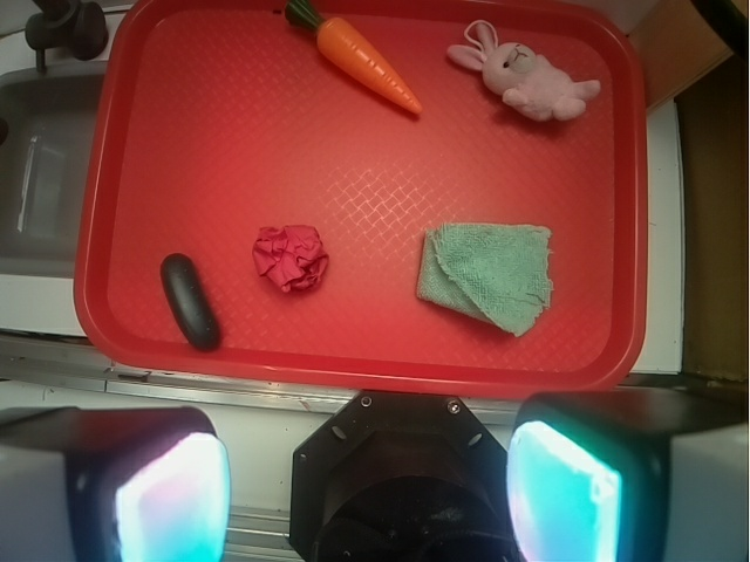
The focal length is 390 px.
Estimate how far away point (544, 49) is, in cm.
29.5
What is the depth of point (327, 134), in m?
0.295
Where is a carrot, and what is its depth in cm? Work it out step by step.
Position in the image: (361, 53)
Edges: (340, 70), (367, 42)
Size in the image = sqrt((367 - 340)^2 + (70 - 42)^2) = 39 px
Physical size ≈ 2.8 cm
Distance from the camera = focal length * physical size / size in the image = 390 * 2.8 / 39 = 28.0 cm
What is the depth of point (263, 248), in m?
0.269
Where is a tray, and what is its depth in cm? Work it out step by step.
Position in the image: (130, 175)
Edges: (86, 199), (645, 199)
Size in the image = 645 - 86 = 559 px
Physical size ≈ 42.6 cm
Distance from the camera = focal length * physical size / size in the image = 390 * 42.6 / 559 = 29.7 cm
